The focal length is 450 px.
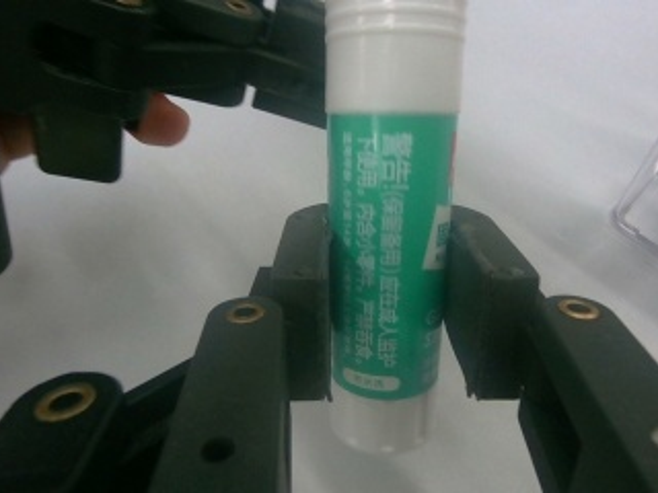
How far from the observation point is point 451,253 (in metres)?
0.091

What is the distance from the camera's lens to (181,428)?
0.167 feet

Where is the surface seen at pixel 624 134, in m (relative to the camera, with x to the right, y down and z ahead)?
(0.135, -0.051, 0.196)

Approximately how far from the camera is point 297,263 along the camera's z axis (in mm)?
79

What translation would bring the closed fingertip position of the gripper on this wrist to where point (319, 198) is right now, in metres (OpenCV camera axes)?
(-0.019, -0.027, 0.084)

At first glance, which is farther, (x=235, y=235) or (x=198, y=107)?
(x=198, y=107)

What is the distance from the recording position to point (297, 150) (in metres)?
0.213

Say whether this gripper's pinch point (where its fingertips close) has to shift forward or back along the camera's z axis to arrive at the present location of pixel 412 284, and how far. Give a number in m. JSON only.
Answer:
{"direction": "back", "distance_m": 0.023}

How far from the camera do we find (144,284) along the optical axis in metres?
0.181

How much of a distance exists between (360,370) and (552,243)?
0.113 m

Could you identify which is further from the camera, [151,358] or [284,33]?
[151,358]

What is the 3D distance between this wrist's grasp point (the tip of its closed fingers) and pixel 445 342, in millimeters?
54

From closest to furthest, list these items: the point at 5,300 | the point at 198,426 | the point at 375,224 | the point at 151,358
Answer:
the point at 198,426
the point at 375,224
the point at 151,358
the point at 5,300

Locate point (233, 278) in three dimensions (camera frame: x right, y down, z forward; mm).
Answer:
(-37, 12, 178)

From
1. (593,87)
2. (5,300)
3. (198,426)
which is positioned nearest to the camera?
(198,426)

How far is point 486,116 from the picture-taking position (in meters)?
0.213

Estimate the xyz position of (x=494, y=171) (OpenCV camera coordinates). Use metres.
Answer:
(0.073, -0.033, 0.193)

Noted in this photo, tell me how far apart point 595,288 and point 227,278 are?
13.8cm

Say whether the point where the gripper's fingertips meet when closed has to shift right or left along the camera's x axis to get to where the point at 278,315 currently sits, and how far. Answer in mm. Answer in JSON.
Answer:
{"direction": "left", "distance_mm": 23}

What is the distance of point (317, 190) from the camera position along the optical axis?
0.198 m

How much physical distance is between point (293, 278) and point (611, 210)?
0.517ft

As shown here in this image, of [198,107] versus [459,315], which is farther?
[198,107]

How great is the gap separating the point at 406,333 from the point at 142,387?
49mm

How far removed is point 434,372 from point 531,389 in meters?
0.028

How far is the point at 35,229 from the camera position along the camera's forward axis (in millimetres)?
204

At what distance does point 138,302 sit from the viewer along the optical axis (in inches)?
6.94

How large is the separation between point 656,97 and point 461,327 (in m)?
0.202
